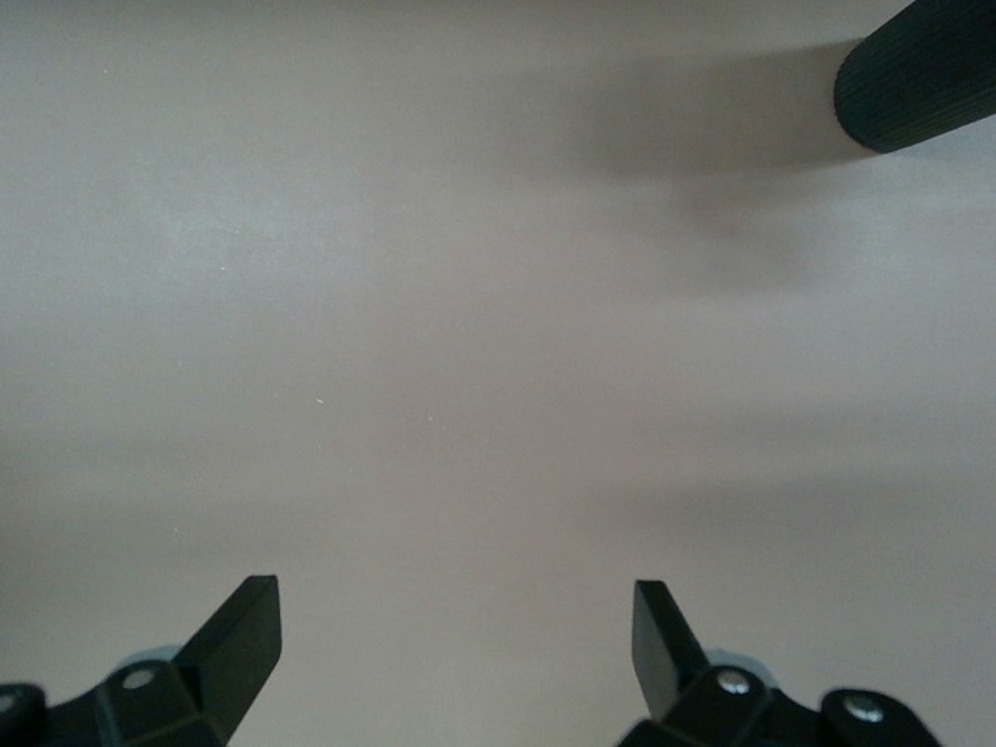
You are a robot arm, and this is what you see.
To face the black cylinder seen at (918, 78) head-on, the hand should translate 28.6 cm to the right and 22.6 cm up.
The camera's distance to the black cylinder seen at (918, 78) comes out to 39.0 cm.
